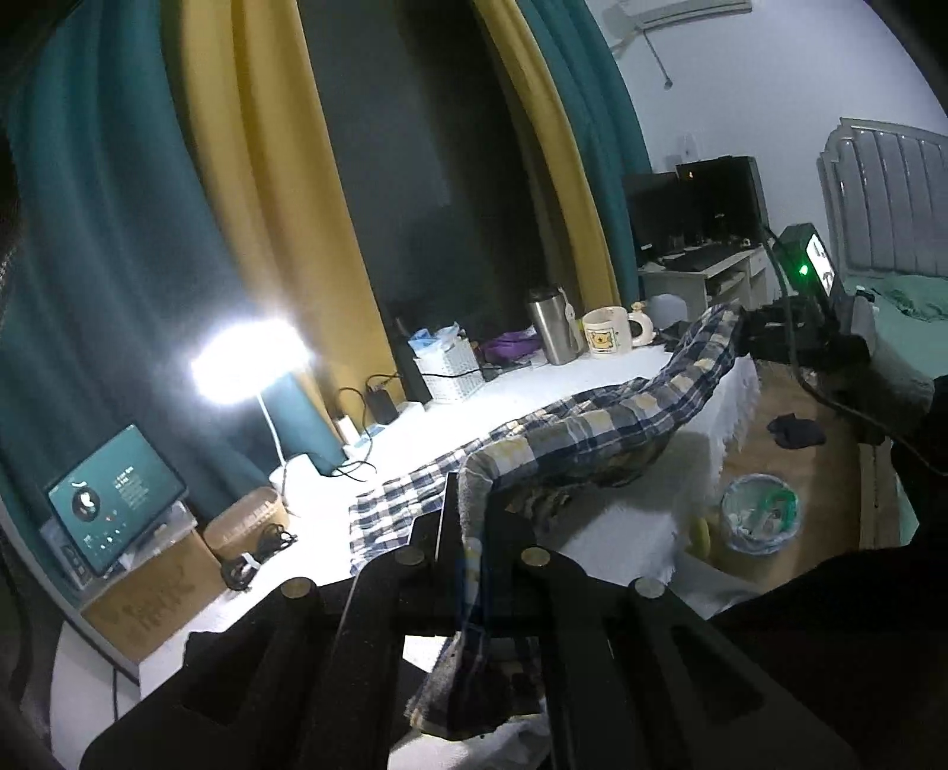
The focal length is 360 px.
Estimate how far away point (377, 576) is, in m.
0.070
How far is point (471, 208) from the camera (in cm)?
86.9
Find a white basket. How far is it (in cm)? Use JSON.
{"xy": [459, 359], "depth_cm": 70.2}
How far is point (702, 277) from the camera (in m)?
1.059
